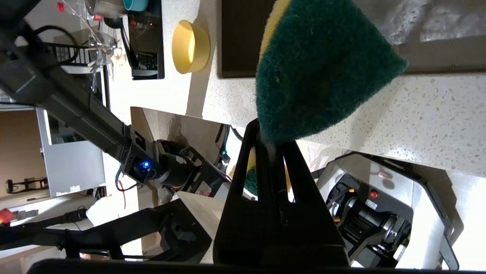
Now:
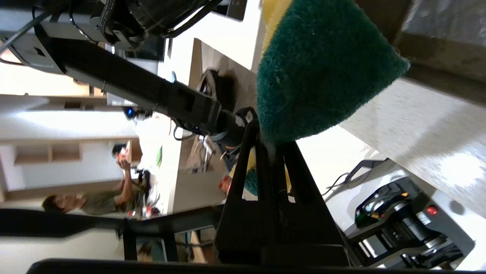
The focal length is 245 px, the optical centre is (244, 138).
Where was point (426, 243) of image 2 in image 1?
[383, 227]
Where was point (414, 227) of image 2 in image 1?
[369, 217]
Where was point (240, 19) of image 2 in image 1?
[162, 77]
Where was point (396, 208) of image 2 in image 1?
[350, 205]
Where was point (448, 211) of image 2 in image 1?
[384, 189]
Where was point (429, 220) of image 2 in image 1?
[376, 204]
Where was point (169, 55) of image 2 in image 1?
hidden
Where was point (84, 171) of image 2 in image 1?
out of view
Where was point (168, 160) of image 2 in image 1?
hidden
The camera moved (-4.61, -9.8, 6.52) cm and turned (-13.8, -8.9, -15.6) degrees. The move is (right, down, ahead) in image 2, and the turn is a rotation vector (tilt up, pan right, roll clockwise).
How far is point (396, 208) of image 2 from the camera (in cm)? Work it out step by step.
Same point in image 1: (350, 205)
Lens distortion: small
Corrected for the turn = (350, 205) rotated by (13.8, 8.9, 15.6) degrees = (376, 179)
Parallax in y = 179 − 208 = -29 px
Pixels from centre = 179 − 138 = 41 px
Depth = (focal length × move down − pixels from centre × move ahead) / parallax = (245 × (-9.8) − 41 × 6.52) / (-29) = (-2401 − 267.32) / (-29) = -2668.32 / (-29) = 92.0 cm
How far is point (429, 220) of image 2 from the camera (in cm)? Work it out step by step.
Same point in image 1: (376, 204)
Lens distortion: small
Corrected for the turn = (376, 204) rotated by (13.8, 8.9, 15.6) degrees = (404, 187)
Parallax in y = 187 − 220 = -33 px
Pixels from centre = 187 − 138 = 49 px
Depth = (focal length × move down − pixels from centre × move ahead) / parallax = (245 × (-9.8) − 49 × 6.52) / (-33) = (-2401 − 319.48) / (-33) = -2720.48 / (-33) = 82.4 cm
